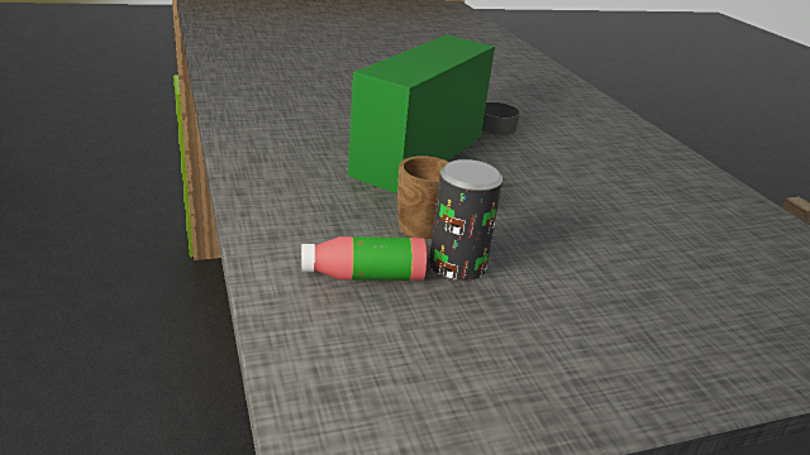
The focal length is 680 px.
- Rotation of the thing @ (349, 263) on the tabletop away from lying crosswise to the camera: 7°
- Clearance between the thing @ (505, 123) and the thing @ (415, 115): 2.3 cm
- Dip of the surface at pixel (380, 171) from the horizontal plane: 90°
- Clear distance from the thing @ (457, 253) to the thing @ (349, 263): 1.2 cm
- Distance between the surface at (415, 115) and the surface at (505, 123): 28.3 cm
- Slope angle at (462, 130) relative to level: 90°
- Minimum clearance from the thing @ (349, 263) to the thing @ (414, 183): 5.3 cm
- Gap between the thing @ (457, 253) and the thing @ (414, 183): 2.5 cm
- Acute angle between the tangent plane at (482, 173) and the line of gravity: 90°
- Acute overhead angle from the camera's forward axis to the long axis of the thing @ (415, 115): 28°
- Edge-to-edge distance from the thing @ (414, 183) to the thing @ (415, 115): 5.0 cm
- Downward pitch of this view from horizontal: 31°
